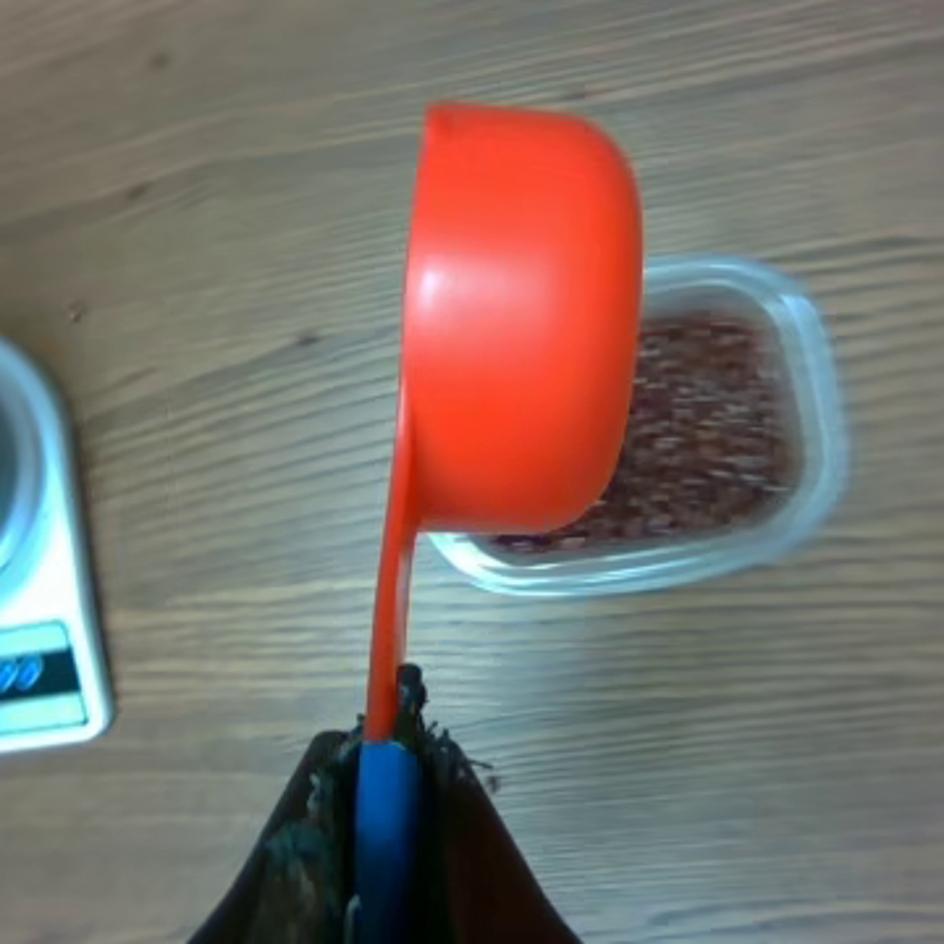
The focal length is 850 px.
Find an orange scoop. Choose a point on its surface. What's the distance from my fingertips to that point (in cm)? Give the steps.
Where the fingertips would meet: pixel (408, 781), depth ≈ 9.5 cm
Orange scoop: pixel (525, 263), depth ≈ 10.1 cm
Ahead = object depth - fingertip depth = 10.1 - 9.5 = 0.6 cm
Right of the fingertips ≈ 1.4 cm
Down from the fingertips ≈ -5.9 cm
Distance = sqrt(ahead^2 + right^2 + down^2) = sqrt(0.6^2 + 1.4^2 + (-5.9)^2) = 6.1 cm
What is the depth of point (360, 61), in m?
0.425
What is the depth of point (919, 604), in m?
0.363
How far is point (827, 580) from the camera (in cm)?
37.1
